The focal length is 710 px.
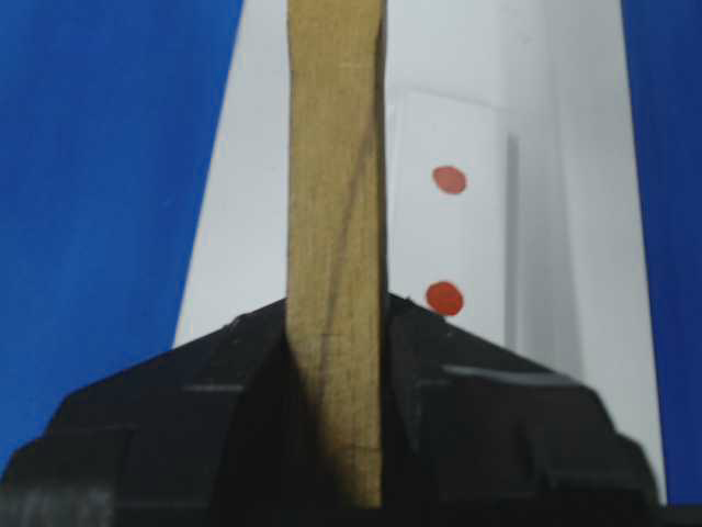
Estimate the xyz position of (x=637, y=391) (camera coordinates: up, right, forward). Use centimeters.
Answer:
(-5.3, 13.1, 32.2)

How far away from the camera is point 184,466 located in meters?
0.066

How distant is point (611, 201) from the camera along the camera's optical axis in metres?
0.363

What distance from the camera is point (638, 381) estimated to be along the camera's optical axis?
32.4 centimetres

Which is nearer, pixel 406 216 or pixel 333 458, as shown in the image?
pixel 333 458

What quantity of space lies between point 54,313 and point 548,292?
22.3 centimetres

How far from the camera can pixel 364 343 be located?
11.4 centimetres

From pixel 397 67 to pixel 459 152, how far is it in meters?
0.077

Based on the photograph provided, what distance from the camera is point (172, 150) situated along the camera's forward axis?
1.133 ft

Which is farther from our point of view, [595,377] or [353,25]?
[595,377]

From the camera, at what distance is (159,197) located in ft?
1.094

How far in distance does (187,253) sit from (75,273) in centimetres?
4.9

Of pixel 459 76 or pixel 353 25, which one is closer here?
pixel 353 25

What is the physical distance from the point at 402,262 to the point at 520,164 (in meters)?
0.100

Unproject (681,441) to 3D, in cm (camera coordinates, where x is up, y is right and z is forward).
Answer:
(-7.4, 14.7, 31.2)

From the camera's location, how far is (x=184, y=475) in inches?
2.53

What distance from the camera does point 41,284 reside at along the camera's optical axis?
30.8cm

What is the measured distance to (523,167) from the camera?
1.207 feet

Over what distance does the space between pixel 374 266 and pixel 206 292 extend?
0.706 ft

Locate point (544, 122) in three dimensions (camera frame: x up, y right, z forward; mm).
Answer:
(81, 106, 382)

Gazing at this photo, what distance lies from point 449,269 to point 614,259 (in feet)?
0.306
